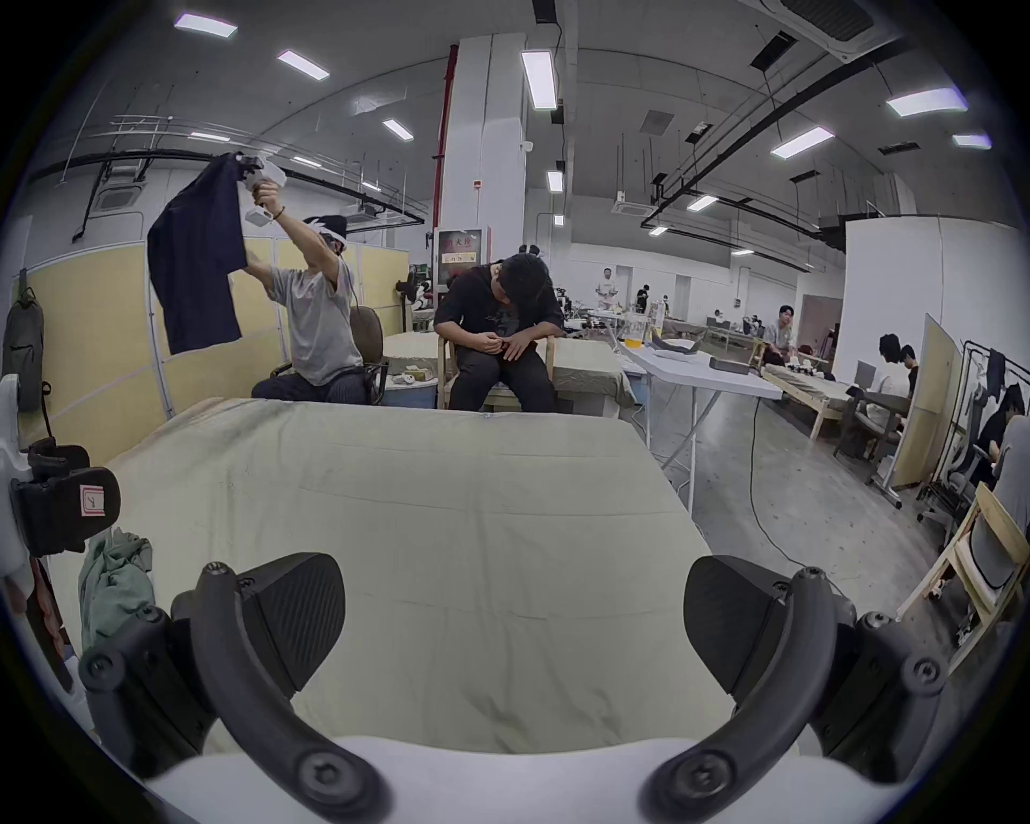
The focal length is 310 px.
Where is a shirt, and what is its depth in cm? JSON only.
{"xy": [470, 304], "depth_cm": 134.8}
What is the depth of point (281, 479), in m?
0.58
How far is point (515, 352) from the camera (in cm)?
131.5
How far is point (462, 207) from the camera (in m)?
3.34
